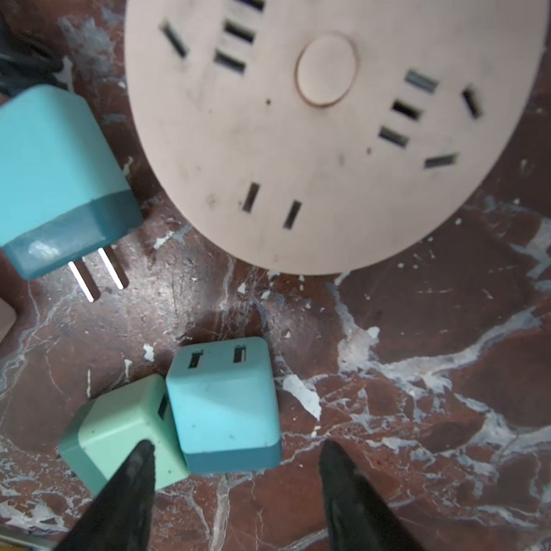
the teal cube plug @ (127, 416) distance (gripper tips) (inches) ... 2
